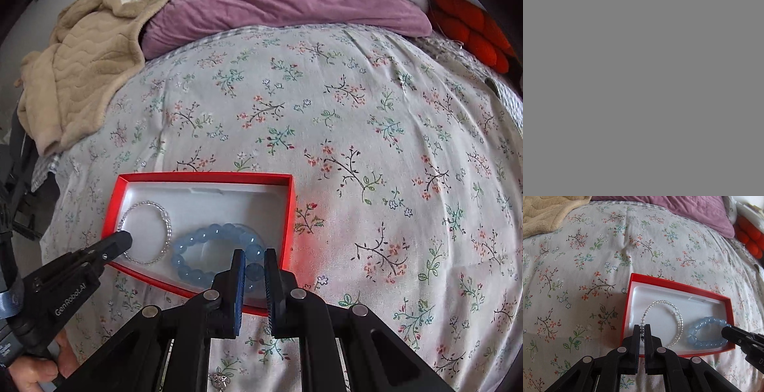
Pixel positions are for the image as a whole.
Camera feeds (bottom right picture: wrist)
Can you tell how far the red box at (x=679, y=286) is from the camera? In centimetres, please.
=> about 14.5 cm
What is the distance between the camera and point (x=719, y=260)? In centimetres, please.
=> about 28.4 cm
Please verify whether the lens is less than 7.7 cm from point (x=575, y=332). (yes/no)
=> no
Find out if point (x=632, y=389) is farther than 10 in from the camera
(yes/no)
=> no
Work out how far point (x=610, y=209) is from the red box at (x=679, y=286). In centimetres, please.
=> about 29.7 cm
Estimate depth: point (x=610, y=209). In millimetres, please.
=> about 236 mm
